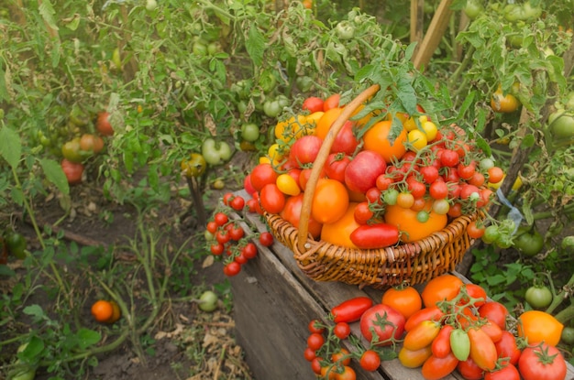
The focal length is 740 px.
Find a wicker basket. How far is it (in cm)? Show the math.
Position in the image: (374, 259)
Edge pixels: (266, 213), (449, 270)
Size in pixels = √((449 - 266)² + (270 - 213)²) = 192 px
Real size ≈ 29.2 cm
Distance = focal length · real size / size in pixels = 740 · 29.2 / 192 = 112.5 cm
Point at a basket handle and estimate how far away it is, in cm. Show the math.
Position in the image: (323, 159)
Edge pixels: (297, 245), (374, 84)
Size in pixels = √((374 - 297)² + (245 - 84)²) = 178 px
Real size ≈ 26.6 cm
Distance = focal length · real size / size in pixels = 740 · 26.6 / 178 = 110.6 cm
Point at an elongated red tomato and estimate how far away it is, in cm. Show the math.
Position in the image: (375, 235)
Edge pixels: (350, 237), (398, 233)
Size in pixels = √((398 - 350)² + (237 - 233)²) = 48 px
Real size ≈ 7.1 cm
Distance = focal length · real size / size in pixels = 740 · 7.1 / 48 = 109.5 cm
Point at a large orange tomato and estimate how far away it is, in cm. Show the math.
Position in the image: (413, 223)
Edge pixels: (384, 218), (445, 225)
Size in pixels = √((445 - 384)² + (225 - 218)²) = 61 px
Real size ≈ 9.2 cm
Distance = focal length · real size / size in pixels = 740 · 9.2 / 61 = 111.6 cm
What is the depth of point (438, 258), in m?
1.155
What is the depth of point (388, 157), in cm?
114.4
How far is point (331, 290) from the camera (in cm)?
127.7
